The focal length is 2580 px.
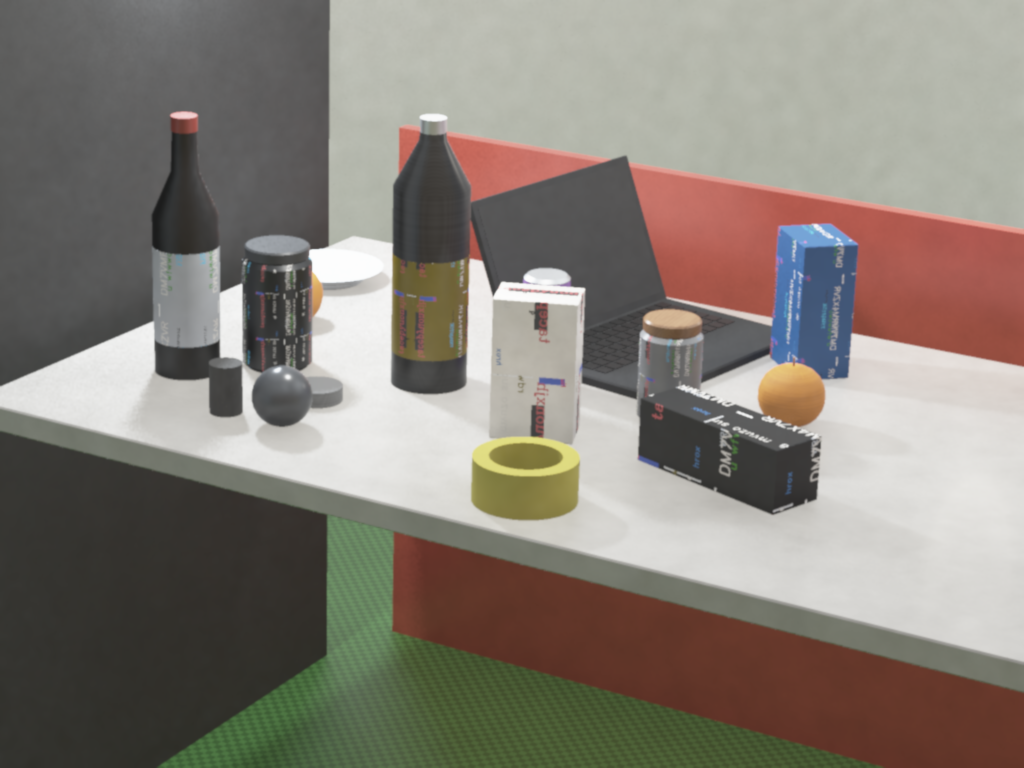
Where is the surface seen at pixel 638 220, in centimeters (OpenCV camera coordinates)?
(15.9, -20.5, 323.5)

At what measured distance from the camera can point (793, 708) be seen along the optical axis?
3.531 m

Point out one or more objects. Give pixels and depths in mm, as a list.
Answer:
- jar (669, 352): 2811 mm
- bottle (185, 263): 2901 mm

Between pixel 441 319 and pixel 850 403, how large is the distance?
47.6 cm

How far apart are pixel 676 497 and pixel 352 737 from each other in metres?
1.016

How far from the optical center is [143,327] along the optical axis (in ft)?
10.243

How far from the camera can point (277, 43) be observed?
334.9 centimetres

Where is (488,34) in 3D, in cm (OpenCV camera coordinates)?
(-5.0, -74.3, 548.9)

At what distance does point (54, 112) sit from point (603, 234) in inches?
26.93

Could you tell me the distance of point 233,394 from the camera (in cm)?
283.3

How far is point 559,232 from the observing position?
3.121 metres

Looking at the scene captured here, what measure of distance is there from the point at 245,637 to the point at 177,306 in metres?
0.775

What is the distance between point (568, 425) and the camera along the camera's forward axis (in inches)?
109.61

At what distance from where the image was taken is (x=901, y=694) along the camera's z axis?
3440 mm

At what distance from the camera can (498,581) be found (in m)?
3.720

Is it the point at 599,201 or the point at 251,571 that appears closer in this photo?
the point at 599,201

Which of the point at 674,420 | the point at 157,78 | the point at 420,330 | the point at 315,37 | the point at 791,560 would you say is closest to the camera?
the point at 791,560

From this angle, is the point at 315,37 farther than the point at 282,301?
Yes
